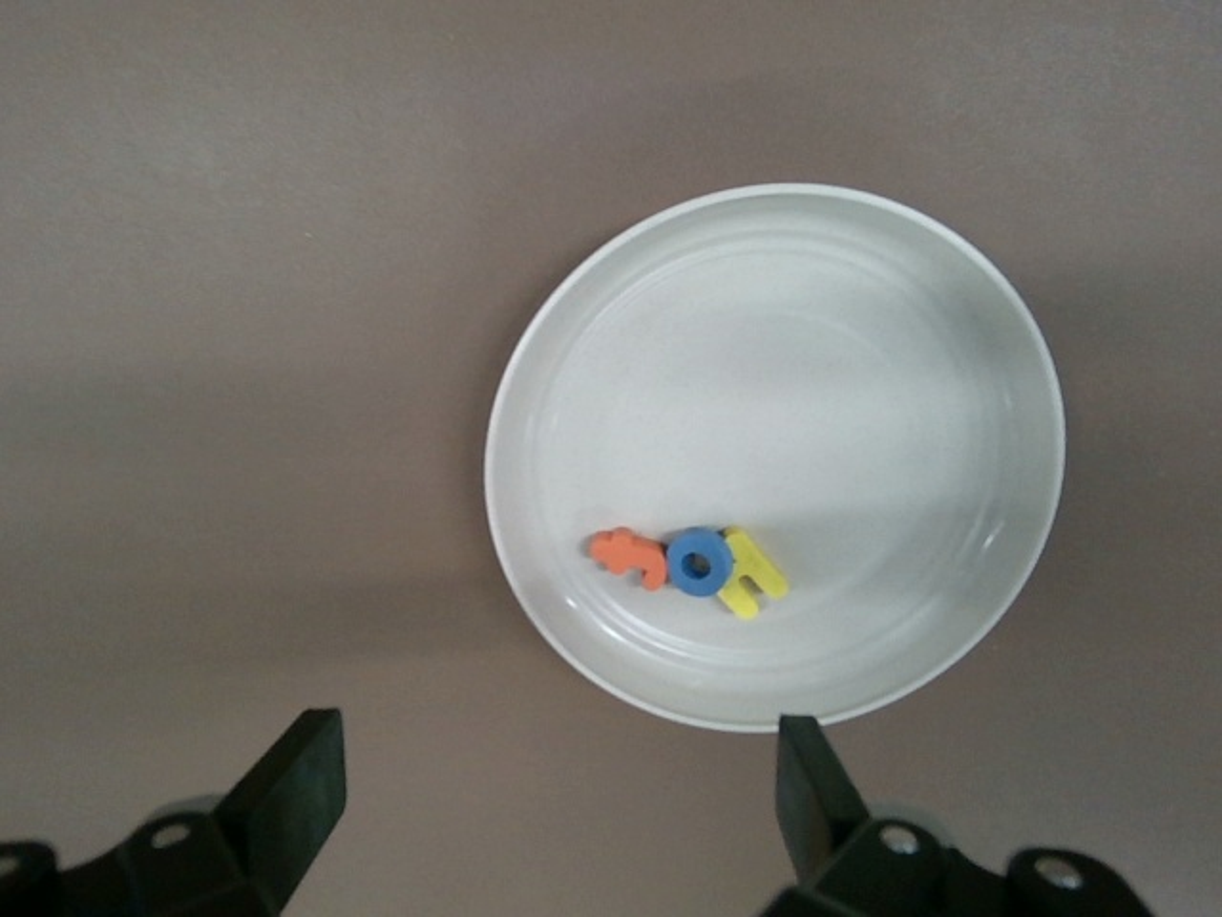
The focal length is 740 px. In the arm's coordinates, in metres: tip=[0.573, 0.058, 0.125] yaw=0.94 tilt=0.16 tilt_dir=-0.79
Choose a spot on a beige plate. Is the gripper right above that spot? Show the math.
Beige plate: at (917, 344)
Going straight down, the gripper lands at: (591, 534)
Gap right in the picture ≈ 0.114 m
Gap up in the picture ≈ 0.071 m
Picture right, in the arm's axes = (cos(yaw), sin(yaw)) = (cos(0.94), sin(0.94)) = (0.590, 0.808)
Picture up, in the arm's axes = (-sin(yaw), cos(yaw)) = (-0.808, 0.590)
Move = gap right × picture right + gap up × picture up = 0.114 × (0.590, 0.808) + 0.071 × (-0.808, 0.590) = (0.010, 0.134) m
New position = tip + move = (0.573, 0.058) + (0.010, 0.134) = (0.583, 0.192) m
Length of the move = √(0.010² + 0.134²) = 0.134 m
Lined up (within 0.02 m)? 0.134 ≥ 0.02, so no
